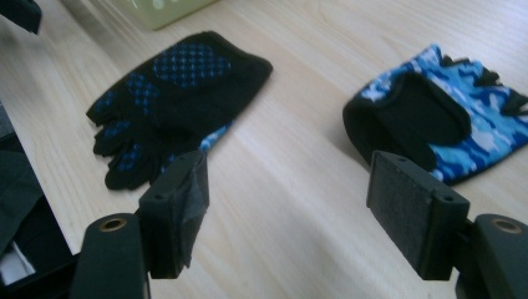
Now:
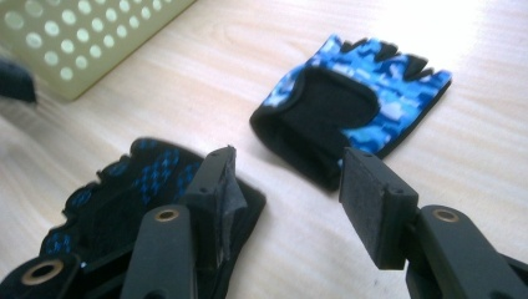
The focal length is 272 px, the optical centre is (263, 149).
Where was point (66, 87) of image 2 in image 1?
[152, 16]
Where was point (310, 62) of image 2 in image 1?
[412, 67]
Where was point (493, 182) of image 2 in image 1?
out of view
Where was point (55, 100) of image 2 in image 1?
[135, 25]
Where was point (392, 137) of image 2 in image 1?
[479, 167]
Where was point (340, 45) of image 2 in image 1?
[440, 57]
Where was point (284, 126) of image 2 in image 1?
[376, 123]
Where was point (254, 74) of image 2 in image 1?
[343, 59]
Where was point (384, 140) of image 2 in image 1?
[469, 167]
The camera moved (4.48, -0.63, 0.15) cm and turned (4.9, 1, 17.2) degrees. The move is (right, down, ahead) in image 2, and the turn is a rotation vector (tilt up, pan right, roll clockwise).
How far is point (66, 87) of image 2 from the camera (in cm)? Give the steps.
In image 1: (152, 16)
Lens distortion: small
Without the rotation = (152, 16) rotated by (-4.9, -1, -17.2) degrees = (120, 80)
Parallax in x = 120 − 66 = 54 px
Pixels from centre = 120 − 263 = -143 px
Depth = (focal length × move right − pixels from centre × move ahead) ÷ parallax = (272 × 4.48 − (-143) × 0.15) ÷ 54 = (1218.56 − (-21.45)) ÷ 54 = 1240.01 ÷ 54 = 23.0 cm
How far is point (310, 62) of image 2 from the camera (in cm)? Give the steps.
In image 1: (412, 67)
Lens distortion: small
Without the rotation = (412, 67) rotated by (-4.9, -1, -17.2) degrees = (376, 54)
Parallax in x = 376 − 310 = 66 px
Pixels from centre = 376 − 263 = 113 px
Depth = (focal length × move right − pixels from centre × move ahead) ÷ parallax = (272 × 4.48 − 113 × 0.15) ÷ 66 = (1218.56 − 16.95) ÷ 66 = 1201.61 ÷ 66 = 18.2 cm
